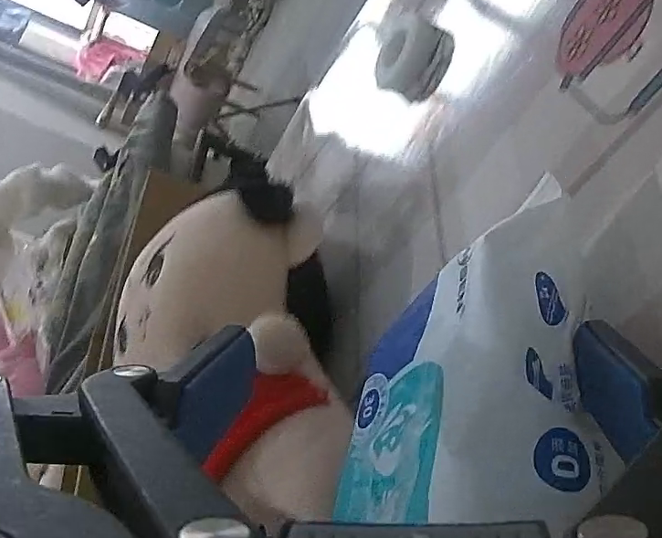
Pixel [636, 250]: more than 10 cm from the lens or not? Yes
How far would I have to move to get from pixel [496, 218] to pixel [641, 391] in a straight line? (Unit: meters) Approx. 0.157 m
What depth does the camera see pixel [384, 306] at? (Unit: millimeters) Approx. 311 mm
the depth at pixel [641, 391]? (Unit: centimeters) Approx. 9.4 cm
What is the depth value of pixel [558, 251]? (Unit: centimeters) Approx. 12.5 cm
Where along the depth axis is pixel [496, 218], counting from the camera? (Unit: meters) Approx. 0.245 m
